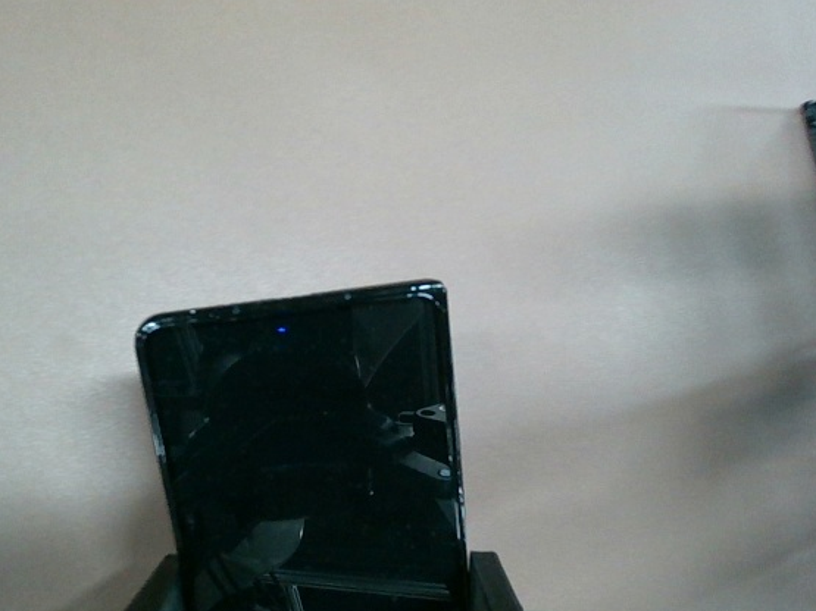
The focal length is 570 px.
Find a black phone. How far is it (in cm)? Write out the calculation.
Position in the image: (303, 410)
Edges: (173, 514), (461, 489)
Apparent size = sqrt((461 - 173)**2 + (514 - 489)**2) = 289 px
Real size ~ 6.8 cm
Depth = focal length * real size / apparent size = 570 * 6.8 / 289 = 13.4 cm
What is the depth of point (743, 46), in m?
0.321
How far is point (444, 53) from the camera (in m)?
0.239
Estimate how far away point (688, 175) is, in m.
0.287
